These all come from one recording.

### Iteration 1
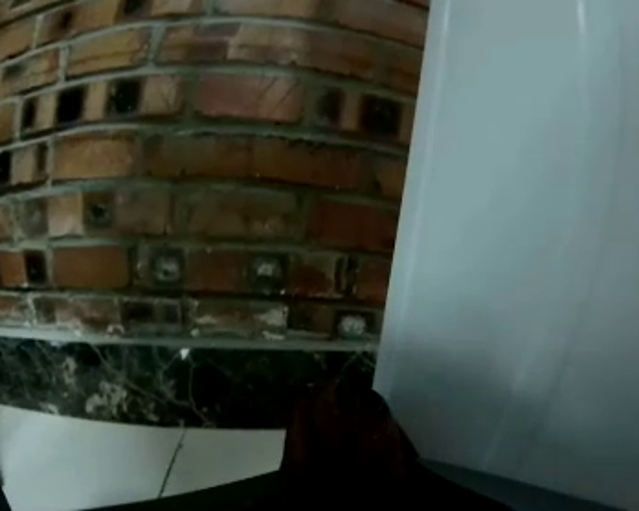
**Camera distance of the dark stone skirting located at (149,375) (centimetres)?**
Approximately 28.8 cm.


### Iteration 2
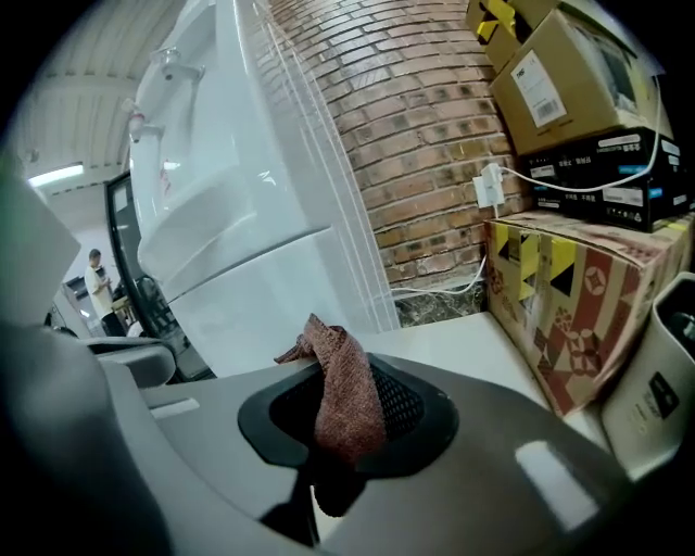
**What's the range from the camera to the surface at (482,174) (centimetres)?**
Approximately 33.1 cm.

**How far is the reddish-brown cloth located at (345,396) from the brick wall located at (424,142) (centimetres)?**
Approximately 54.3 cm.

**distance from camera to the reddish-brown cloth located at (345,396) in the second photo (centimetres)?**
Approximately 6.4 cm.

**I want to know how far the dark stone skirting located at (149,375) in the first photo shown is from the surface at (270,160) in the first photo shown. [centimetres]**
Approximately 27.2 cm.

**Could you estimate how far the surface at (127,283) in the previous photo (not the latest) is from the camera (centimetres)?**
Approximately 29.1 cm.

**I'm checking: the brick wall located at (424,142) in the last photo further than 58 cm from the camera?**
No.

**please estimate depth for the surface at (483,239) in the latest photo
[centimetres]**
Approximately 40.2 cm.

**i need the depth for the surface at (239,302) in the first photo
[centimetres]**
Approximately 30.3 cm.

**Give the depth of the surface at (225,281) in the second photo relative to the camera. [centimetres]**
Approximately 11.0 cm.

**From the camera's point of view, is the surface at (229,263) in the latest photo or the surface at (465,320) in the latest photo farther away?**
The surface at (465,320) in the latest photo.

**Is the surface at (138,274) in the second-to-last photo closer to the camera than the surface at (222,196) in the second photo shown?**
No.

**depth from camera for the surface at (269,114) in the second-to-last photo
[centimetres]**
Approximately 28.2 cm.

